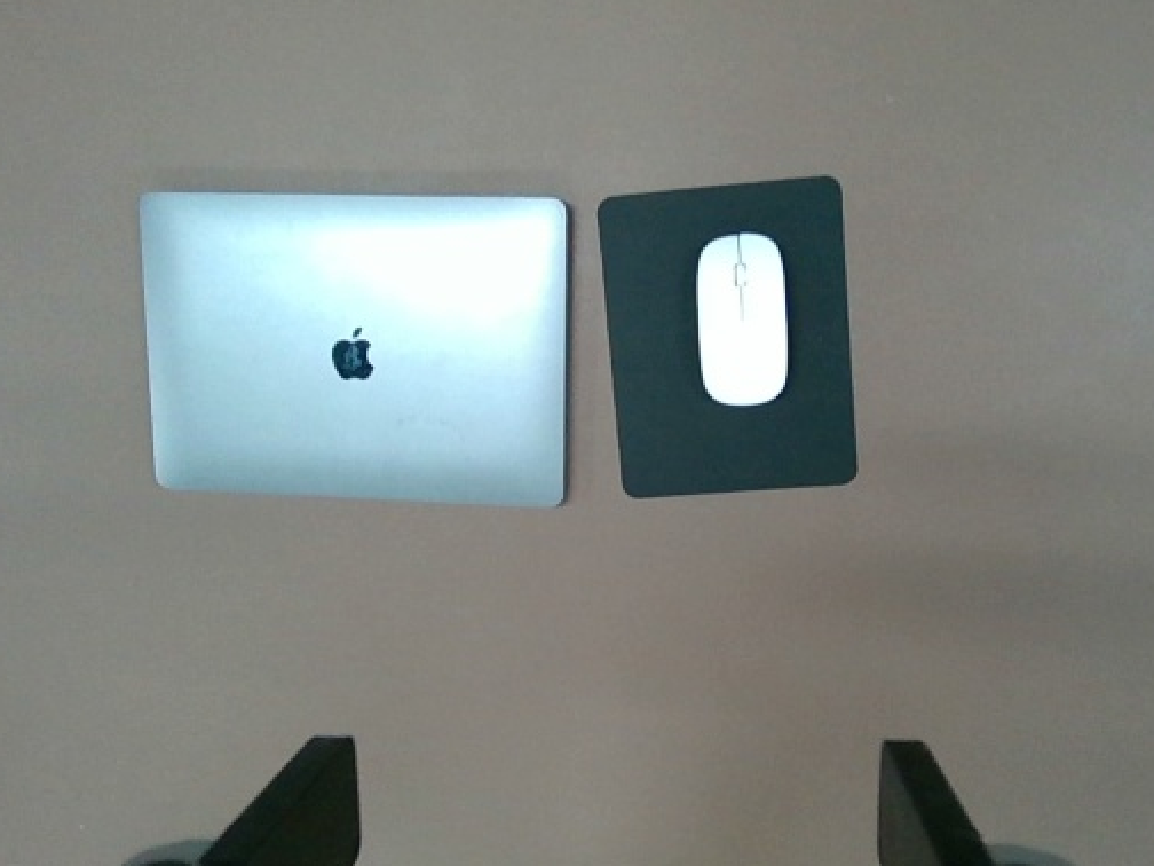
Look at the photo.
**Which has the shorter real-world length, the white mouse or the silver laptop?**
the white mouse

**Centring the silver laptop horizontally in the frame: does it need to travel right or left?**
right

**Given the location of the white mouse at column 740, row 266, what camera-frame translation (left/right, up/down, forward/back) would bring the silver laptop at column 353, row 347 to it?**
right by 0.267 m, up by 0.048 m and back by 0.038 m

